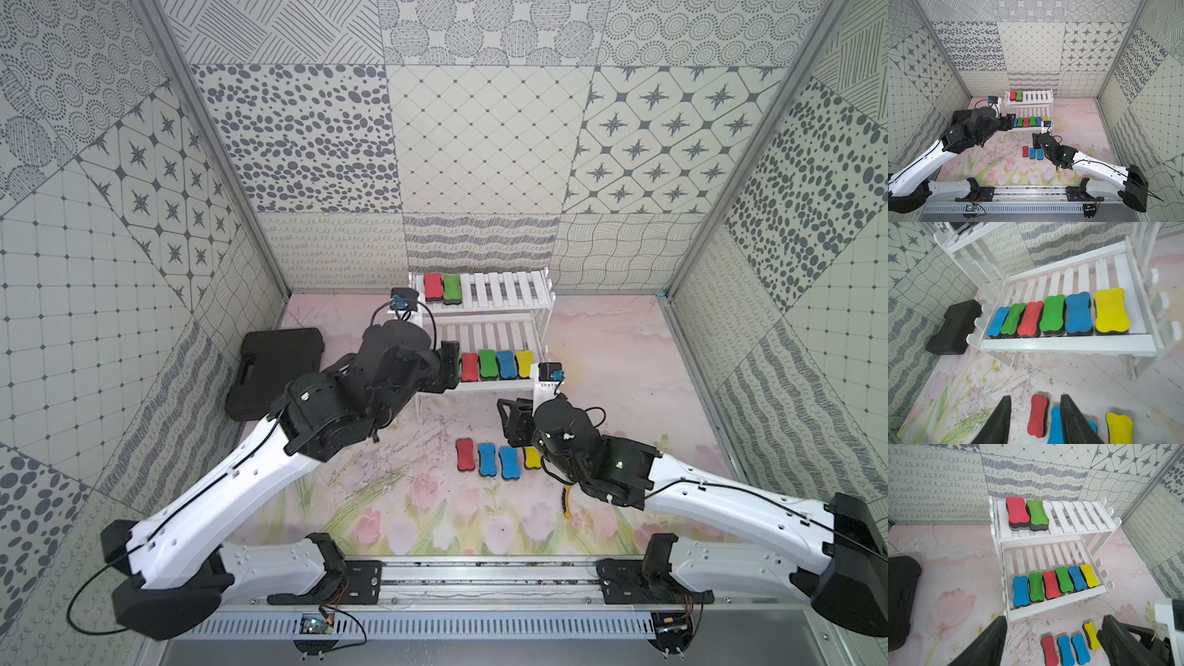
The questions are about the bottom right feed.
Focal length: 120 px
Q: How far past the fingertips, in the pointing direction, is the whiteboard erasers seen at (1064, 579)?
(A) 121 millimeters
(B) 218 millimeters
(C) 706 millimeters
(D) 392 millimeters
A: (B) 218 millimeters
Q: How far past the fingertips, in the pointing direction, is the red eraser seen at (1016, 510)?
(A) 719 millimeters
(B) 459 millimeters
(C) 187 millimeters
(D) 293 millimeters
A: (C) 187 millimeters
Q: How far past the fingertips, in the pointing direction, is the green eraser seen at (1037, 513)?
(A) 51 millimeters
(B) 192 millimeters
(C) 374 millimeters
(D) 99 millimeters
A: (B) 192 millimeters
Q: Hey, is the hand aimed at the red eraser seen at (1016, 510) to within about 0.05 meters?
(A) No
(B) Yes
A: (A) No
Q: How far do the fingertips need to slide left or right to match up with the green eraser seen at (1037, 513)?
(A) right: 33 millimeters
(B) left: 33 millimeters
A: (B) left: 33 millimeters
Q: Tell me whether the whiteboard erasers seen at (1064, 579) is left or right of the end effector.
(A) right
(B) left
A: (A) right
